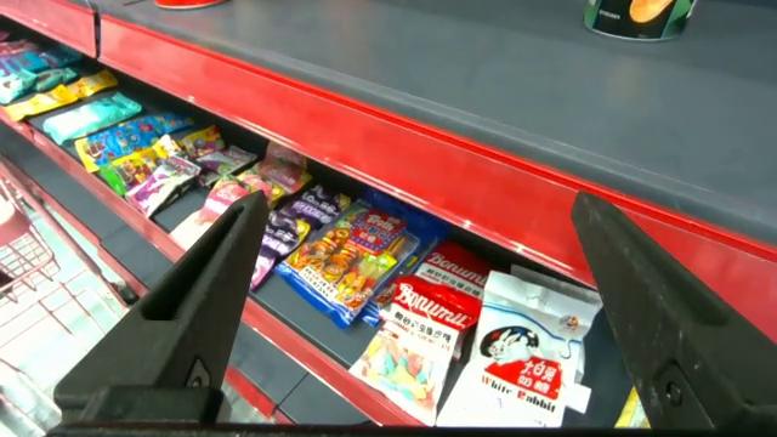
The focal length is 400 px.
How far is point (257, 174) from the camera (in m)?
0.821
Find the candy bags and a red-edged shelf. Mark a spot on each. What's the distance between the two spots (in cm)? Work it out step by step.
Candy bags: pixel (346, 249), depth ≈ 65.4 cm
Red-edged shelf: pixel (364, 115), depth ≈ 21.4 cm
Gap in the image plane ≈ 11.8 cm
Depth gap = 65.4 - 21.4 = 44.0 cm
Straight-line distance = √(gap in the image plane² + depth gap²) = √(11.8² + 44.0²) = 45.6 cm
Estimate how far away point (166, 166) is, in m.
0.821
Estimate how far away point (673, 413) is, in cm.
7.9
